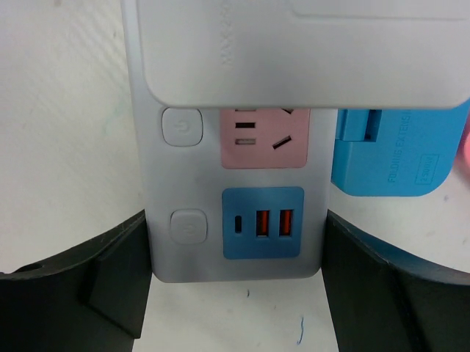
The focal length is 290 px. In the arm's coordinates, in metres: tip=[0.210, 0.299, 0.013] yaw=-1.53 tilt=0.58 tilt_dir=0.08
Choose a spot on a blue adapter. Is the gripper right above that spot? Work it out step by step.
Blue adapter: at (399, 154)
Where the gripper would land: (238, 215)
Gap right in the picture ≈ 0.071 m
Gap up in the picture ≈ 0.034 m
Picture right, in the arm's axes = (cos(yaw), sin(yaw)) = (cos(-1.53), sin(-1.53)) = (0.041, -0.999)
Picture up, in the arm's axes = (-sin(yaw), cos(yaw)) = (0.999, 0.041)
Move = gap right × picture right + gap up × picture up = 0.071 × (0.041, -0.999) + 0.034 × (0.999, 0.041) = (0.037, -0.070) m
Target = tip + move = (0.210, 0.299) + (0.037, -0.070) = (0.247, 0.229) m
Length of the move = √(0.037² + (-0.070)²) = 0.079 m
Lined up (within 0.02 m)? 0.079 ≥ 0.02, so no
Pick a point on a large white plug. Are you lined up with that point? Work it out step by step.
Large white plug: at (301, 51)
Where the gripper would land: (238, 215)
Gap right in the picture ≈ 0.019 m
Gap up in the picture ≈ 0.071 m
Picture right, in the arm's axes = (cos(yaw), sin(yaw)) = (cos(-1.53), sin(-1.53)) = (0.041, -0.999)
Picture up, in the arm's axes = (-sin(yaw), cos(yaw)) = (0.999, 0.041)
Move = gap right × picture right + gap up × picture up = 0.019 × (0.041, -0.999) + 0.071 × (0.999, 0.041) = (0.072, -0.016) m
Target = tip + move = (0.210, 0.299) + (0.072, -0.016) = (0.282, 0.283) m
Length of the move = √(0.072² + (-0.016)²) = 0.074 m
Lined up (within 0.02 m)? 0.074 ≥ 0.02, so no
